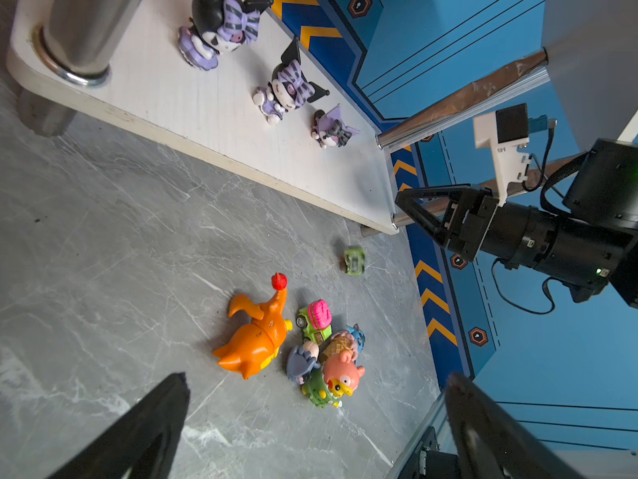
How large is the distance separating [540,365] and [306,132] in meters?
0.77

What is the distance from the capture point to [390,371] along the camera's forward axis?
0.50m

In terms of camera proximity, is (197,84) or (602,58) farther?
(602,58)

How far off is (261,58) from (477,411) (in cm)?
31.2

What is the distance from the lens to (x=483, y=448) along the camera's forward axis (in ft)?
0.27

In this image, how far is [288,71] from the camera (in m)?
0.22

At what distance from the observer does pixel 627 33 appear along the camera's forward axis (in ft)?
0.72

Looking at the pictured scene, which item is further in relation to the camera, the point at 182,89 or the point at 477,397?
the point at 182,89

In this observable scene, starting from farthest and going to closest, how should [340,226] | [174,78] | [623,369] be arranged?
[623,369] > [340,226] > [174,78]

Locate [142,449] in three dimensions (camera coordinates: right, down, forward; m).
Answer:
(-0.046, 0.052, 0.071)

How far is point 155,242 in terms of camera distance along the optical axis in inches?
8.32

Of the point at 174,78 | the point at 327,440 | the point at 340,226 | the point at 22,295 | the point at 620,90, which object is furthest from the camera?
the point at 340,226

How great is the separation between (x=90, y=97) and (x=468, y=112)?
1.699ft

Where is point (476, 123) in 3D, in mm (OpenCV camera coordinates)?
(160, -110, 272)

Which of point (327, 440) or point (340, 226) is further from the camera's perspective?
point (340, 226)

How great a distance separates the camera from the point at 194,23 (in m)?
0.17

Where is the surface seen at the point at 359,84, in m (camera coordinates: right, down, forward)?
(0.103, -0.374, 0.686)

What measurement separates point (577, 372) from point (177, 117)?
900 millimetres

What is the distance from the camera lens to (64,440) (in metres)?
0.15

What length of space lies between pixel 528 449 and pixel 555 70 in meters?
0.50

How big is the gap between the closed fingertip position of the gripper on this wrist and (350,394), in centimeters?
21.7

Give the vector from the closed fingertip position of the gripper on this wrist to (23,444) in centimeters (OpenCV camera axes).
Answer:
(-15.0, 4.9, 4.3)

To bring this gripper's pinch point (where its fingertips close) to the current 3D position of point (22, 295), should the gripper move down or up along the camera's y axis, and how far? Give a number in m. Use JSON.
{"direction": "up", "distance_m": 0.020}

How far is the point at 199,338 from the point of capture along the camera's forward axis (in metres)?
0.22

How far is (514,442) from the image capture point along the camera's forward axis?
0.07 m

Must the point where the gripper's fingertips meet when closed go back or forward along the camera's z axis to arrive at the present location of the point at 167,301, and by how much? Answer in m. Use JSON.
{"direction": "forward", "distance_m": 0.114}

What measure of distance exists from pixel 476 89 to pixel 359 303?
1.270ft
